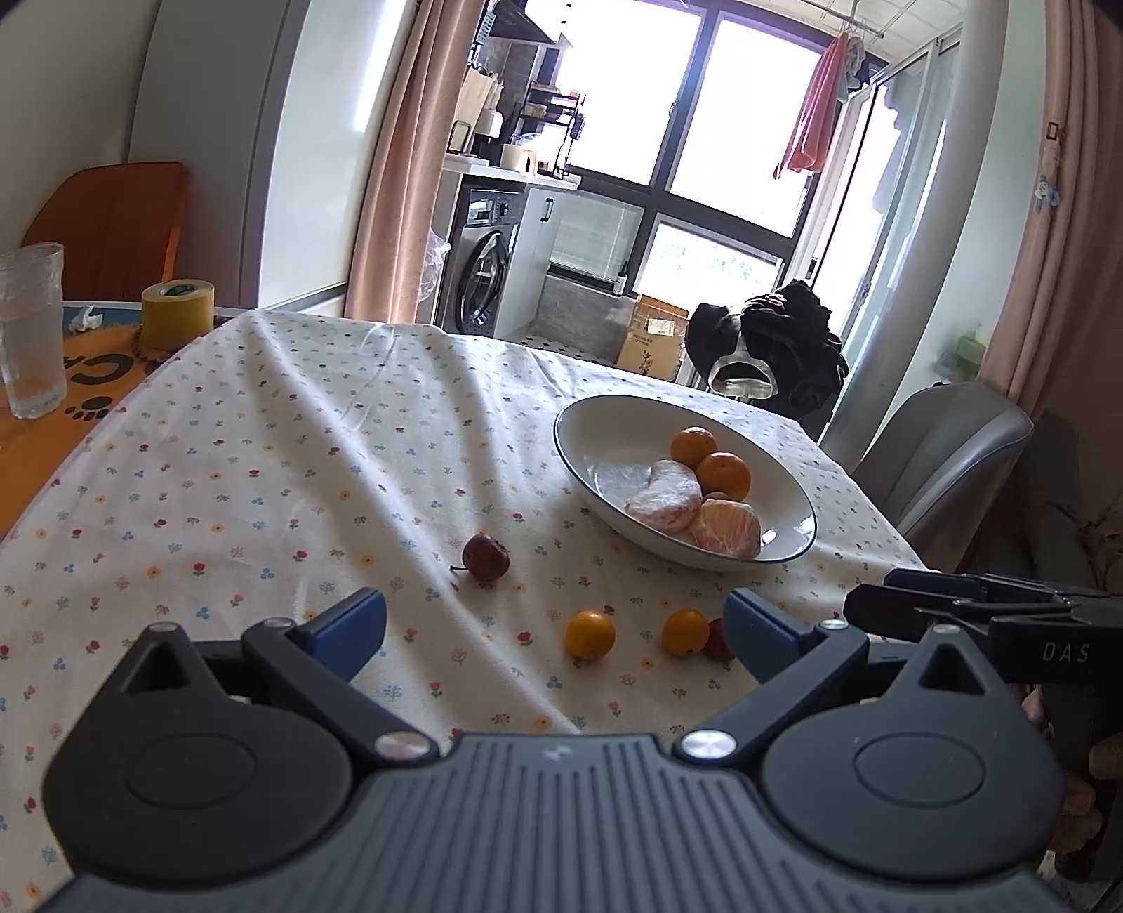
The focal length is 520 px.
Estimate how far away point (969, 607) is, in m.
0.14
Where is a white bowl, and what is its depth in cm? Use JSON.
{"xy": [610, 442], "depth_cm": 41.5}
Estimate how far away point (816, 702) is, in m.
0.07
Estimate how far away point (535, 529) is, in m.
0.32
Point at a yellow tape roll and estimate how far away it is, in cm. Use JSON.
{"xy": [177, 312], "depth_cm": 38.3}
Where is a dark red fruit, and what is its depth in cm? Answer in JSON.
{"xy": [485, 559], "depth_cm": 27.0}
